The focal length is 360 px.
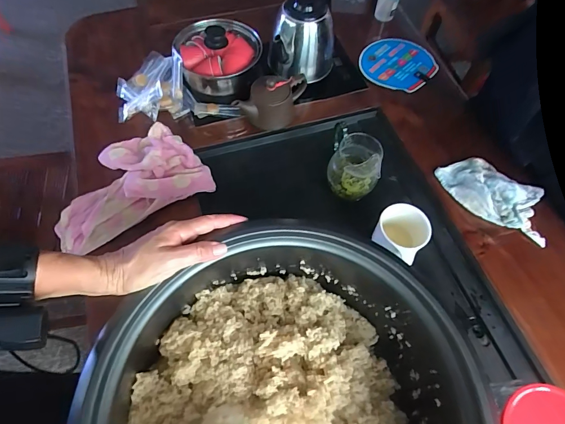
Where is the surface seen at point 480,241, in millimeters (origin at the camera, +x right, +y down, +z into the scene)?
(316, 47, 571)

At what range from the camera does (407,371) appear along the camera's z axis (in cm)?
44.1

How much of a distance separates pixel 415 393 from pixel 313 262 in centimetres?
19.5

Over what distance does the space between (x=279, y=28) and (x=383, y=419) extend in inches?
25.25

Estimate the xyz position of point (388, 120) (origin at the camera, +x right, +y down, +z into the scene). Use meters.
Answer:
(0.203, -0.174, 0.683)

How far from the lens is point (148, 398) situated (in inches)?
14.60

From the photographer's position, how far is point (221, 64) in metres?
0.655

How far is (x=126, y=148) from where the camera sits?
0.613m

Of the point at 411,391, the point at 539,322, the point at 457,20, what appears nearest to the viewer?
the point at 411,391

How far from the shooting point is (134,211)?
573mm

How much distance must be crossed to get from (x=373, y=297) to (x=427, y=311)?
0.075m

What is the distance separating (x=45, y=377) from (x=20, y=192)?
58.6cm

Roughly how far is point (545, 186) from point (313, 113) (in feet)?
1.389

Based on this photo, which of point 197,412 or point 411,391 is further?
point 411,391

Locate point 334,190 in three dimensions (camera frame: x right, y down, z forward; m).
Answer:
(0.087, -0.036, 0.600)

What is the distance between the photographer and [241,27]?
0.669 m

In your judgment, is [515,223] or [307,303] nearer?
[307,303]

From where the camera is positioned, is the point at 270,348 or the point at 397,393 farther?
the point at 397,393

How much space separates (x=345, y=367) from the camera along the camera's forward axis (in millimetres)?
412

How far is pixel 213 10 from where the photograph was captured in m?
0.810

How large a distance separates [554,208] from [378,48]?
456 mm

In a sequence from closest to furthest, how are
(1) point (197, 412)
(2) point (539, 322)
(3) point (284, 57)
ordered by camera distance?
(1) point (197, 412), (2) point (539, 322), (3) point (284, 57)

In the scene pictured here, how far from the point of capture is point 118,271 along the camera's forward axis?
1.121ft
